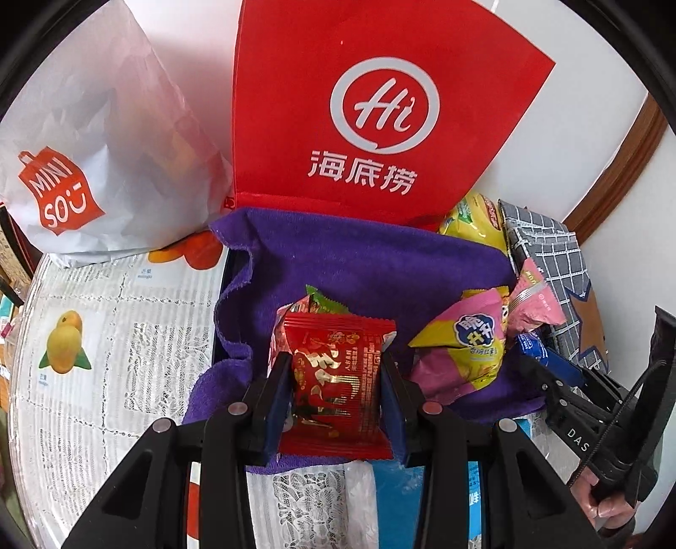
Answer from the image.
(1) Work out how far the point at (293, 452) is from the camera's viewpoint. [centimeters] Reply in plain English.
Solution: The range from the camera to the point at (293, 452) is 9.9 cm.
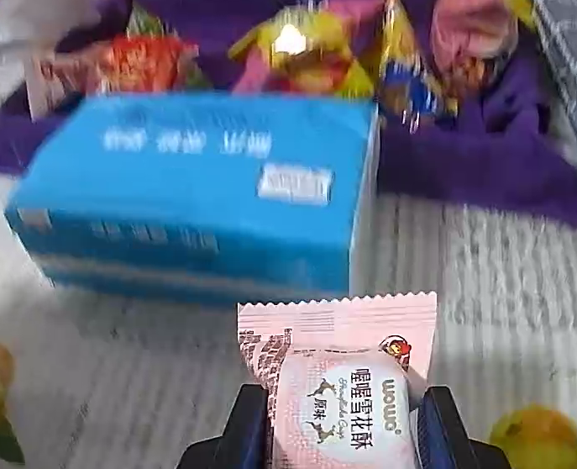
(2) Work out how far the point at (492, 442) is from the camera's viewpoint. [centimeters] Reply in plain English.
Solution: The range from the camera to the point at (492, 442) is 16.9 cm.
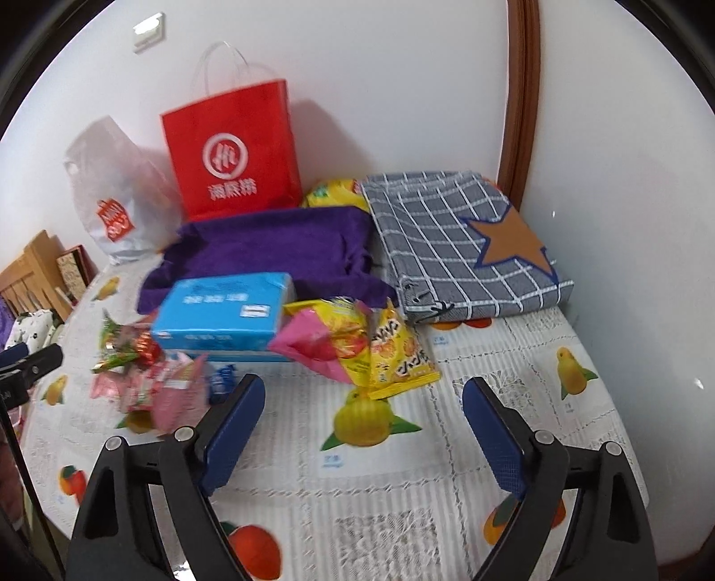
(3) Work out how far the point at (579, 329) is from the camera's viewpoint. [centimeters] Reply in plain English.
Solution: The range from the camera to the point at (579, 329) is 39.6 cm.
